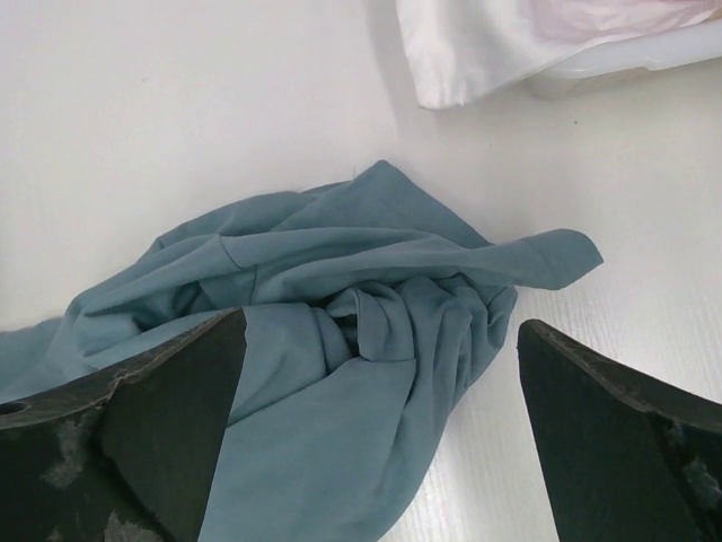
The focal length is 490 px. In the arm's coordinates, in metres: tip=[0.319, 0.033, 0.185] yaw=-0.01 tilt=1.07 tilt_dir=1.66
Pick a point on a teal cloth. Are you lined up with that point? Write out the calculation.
Teal cloth: at (359, 340)
Going straight down, the gripper lands at: (419, 341)
Error right in the image: about -0.029 m
Error up in the image: about 0.001 m
Image right, in the arm's axes = (cos(yaw), sin(yaw)) = (cos(-0.01), sin(-0.01)) = (1.000, -0.010)
Image up, in the arm's axes = (-sin(yaw), cos(yaw)) = (0.010, 1.000)
Move = error right * image right + error up * image up = -0.029 * (1.000, -0.010) + 0.001 * (0.010, 1.000) = (-0.029, 0.001) m
Target = tip + move = (0.319, 0.033) + (-0.029, 0.001) = (0.290, 0.034) m
Length of the move = sqrt((-0.029)^2 + 0.001^2) = 0.029 m
Lined up (within 0.02 m)? 0.029 >= 0.02, so no
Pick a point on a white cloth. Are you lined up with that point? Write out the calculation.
White cloth: at (473, 46)
Going straight down, the gripper lands at: (419, 341)
Error right in the image: about 0.033 m
Error up in the image: about 0.149 m
Image right, in the arm's axes = (cos(yaw), sin(yaw)) = (cos(-0.01), sin(-0.01)) = (1.000, -0.010)
Image up, in the arm's axes = (-sin(yaw), cos(yaw)) = (0.010, 1.000)
Move = error right * image right + error up * image up = 0.033 * (1.000, -0.010) + 0.149 * (0.010, 1.000) = (0.034, 0.149) m
Target = tip + move = (0.319, 0.033) + (0.034, 0.149) = (0.353, 0.182) m
Length of the move = sqrt(0.034^2 + 0.149^2) = 0.153 m
Lined up (within 0.02 m)? 0.153 >= 0.02, so no
